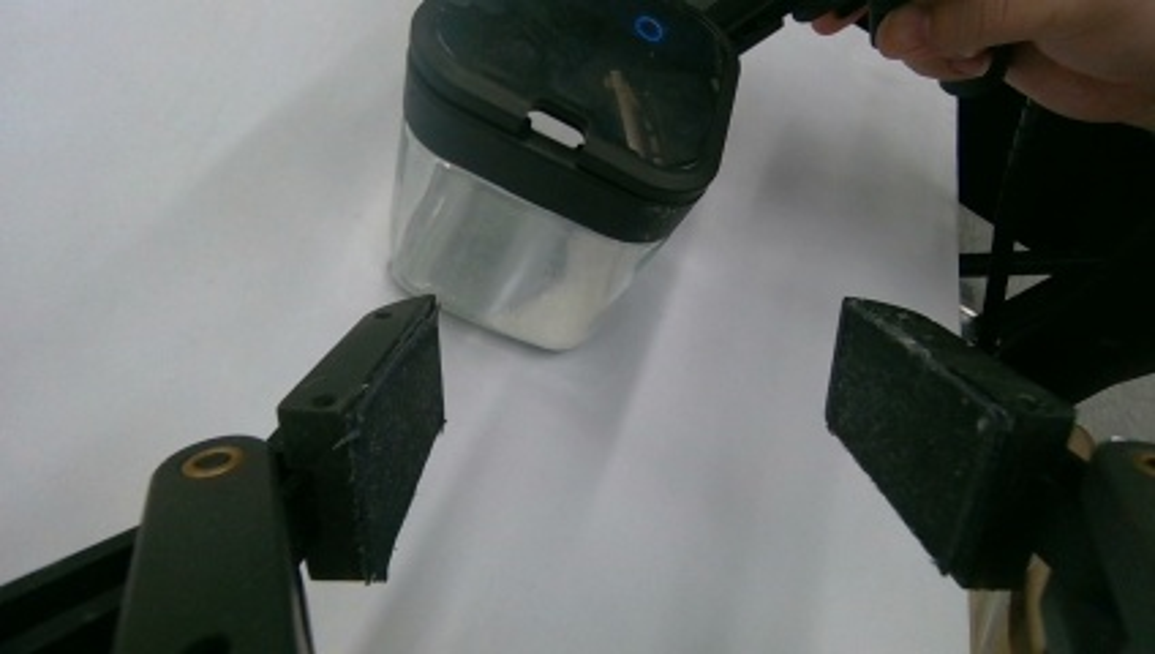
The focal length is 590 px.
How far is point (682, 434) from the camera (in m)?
0.200
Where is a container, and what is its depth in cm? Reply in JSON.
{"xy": [521, 260], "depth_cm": 15.6}
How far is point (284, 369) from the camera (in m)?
0.166
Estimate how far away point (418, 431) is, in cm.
9.2
